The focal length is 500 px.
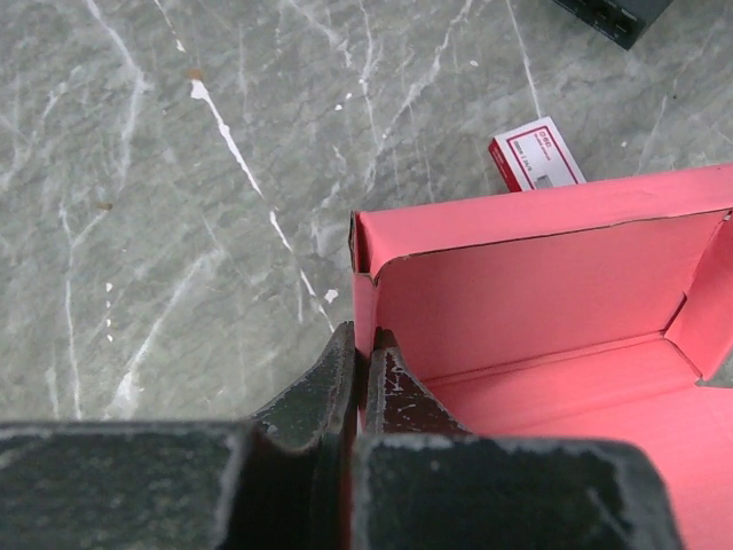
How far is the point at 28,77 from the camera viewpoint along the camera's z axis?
0.333m

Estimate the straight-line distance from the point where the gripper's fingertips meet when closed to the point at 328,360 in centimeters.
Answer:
3.8

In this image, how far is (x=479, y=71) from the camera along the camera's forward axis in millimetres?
317

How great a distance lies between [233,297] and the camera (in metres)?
0.284

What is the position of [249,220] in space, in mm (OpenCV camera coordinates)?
(-69, -32, 297)

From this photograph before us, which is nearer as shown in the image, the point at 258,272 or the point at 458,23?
the point at 258,272

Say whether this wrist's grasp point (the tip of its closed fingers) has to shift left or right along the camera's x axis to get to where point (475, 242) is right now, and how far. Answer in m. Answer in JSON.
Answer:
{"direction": "right", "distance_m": 0.023}

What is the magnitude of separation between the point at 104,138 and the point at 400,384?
0.981 feet

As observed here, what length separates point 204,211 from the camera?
30.0 cm

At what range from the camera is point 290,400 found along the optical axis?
3.55 inches

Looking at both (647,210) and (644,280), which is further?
(644,280)

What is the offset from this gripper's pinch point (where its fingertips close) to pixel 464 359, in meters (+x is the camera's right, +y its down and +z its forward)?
(0.033, 0.011, 0.025)

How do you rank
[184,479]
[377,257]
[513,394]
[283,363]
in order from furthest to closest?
1. [283,363]
2. [513,394]
3. [377,257]
4. [184,479]

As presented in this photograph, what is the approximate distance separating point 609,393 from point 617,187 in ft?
0.268

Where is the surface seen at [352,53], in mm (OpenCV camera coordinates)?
(-9, -146, 326)

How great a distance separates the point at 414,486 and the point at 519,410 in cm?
15.0

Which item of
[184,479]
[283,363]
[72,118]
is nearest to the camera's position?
[184,479]

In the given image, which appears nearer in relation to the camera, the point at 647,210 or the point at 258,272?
the point at 647,210

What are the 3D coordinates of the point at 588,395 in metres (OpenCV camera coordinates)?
(0.079, 0.043, 0.171)

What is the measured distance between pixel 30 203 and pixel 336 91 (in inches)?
7.83

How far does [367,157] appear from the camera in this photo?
304mm

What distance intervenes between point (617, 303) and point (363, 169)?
177 millimetres

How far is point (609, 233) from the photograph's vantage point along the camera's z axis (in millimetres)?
150

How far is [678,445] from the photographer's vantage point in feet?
0.524

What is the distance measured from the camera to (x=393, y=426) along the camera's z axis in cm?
7.7

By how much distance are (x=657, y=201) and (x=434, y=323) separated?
2.90 inches

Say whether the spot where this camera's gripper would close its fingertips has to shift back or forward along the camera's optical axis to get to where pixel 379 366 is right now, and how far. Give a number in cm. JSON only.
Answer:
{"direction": "back", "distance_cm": 4.1}
